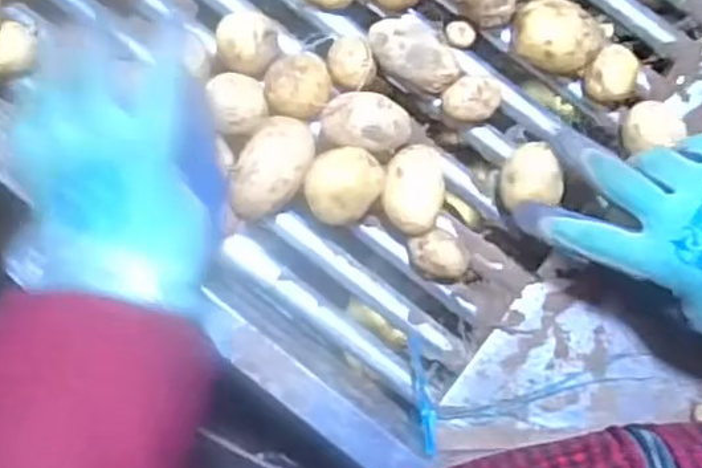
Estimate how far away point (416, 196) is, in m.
0.48
